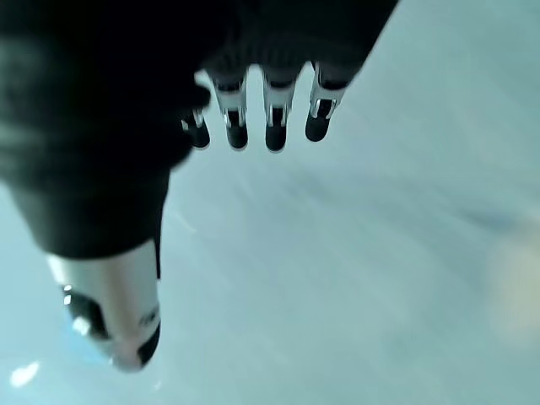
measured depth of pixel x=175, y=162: 6.6 centimeters
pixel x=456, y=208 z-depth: 25.7 centimeters
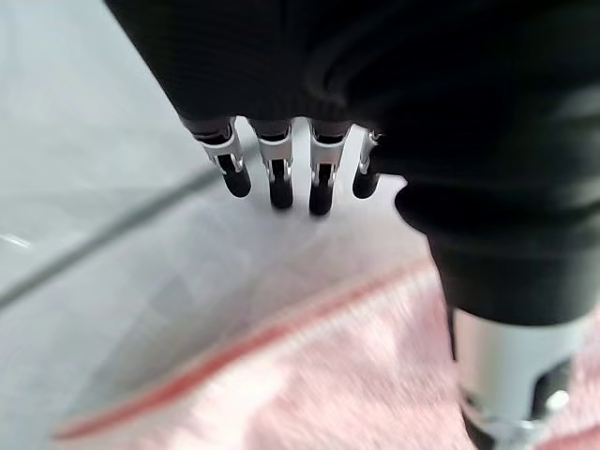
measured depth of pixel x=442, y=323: 17.6 centimeters
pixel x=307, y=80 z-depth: 7.1 centimeters
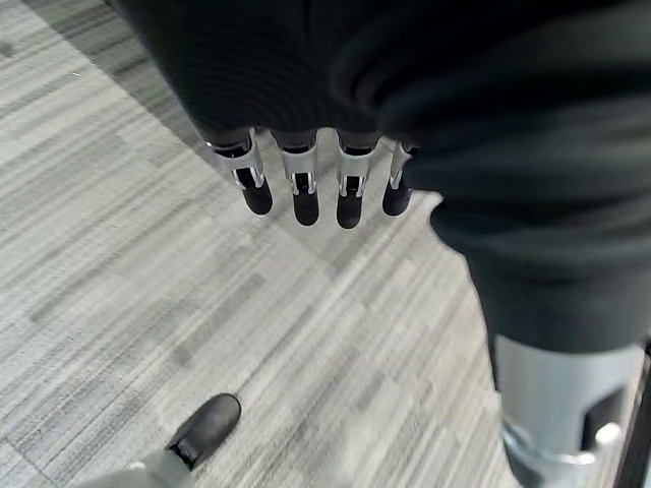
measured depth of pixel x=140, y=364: 56.3 centimeters
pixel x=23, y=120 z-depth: 65.2 centimeters
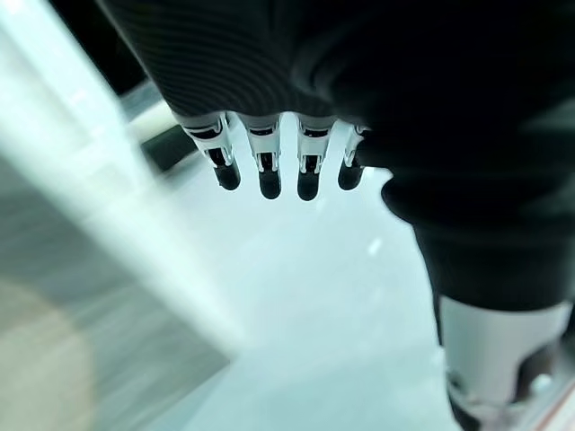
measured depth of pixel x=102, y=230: 15.2 centimeters
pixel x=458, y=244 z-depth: 7.1 centimeters
